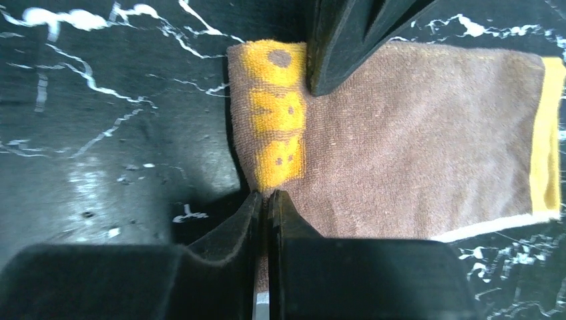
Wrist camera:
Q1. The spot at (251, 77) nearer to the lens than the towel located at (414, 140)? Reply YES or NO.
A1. YES

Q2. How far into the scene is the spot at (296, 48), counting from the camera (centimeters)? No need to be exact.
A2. Approximately 16 cm.

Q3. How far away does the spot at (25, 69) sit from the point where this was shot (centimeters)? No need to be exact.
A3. Depth: 12 cm.

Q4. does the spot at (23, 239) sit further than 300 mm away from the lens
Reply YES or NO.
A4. NO

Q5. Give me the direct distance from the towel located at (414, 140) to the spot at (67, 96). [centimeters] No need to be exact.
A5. ~19 cm

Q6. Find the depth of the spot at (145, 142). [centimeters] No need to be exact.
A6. Maybe 14 cm.

